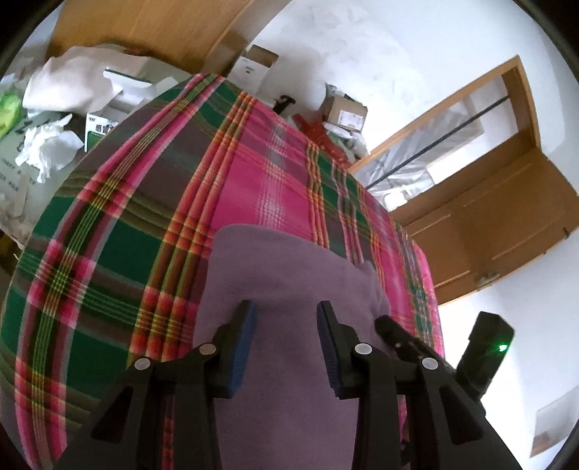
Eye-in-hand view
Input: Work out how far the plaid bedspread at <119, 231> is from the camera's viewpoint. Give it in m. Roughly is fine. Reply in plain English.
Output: 0.11 m or so.
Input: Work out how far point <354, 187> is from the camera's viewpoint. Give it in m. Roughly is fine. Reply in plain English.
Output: 0.41 m or so.
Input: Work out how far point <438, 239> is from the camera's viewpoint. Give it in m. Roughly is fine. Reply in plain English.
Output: 1.44 m or so.
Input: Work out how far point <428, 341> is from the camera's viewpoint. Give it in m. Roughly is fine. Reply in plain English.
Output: 0.39 m or so.
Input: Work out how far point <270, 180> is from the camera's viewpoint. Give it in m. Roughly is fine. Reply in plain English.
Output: 0.24 m or so.
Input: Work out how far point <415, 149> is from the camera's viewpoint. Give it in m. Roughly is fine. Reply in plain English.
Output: 1.45 m or so.
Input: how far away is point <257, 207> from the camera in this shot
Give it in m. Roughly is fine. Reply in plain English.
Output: Approximately 0.21 m.
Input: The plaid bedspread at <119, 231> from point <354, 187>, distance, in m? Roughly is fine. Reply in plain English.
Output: About 0.40 m, straight-line.
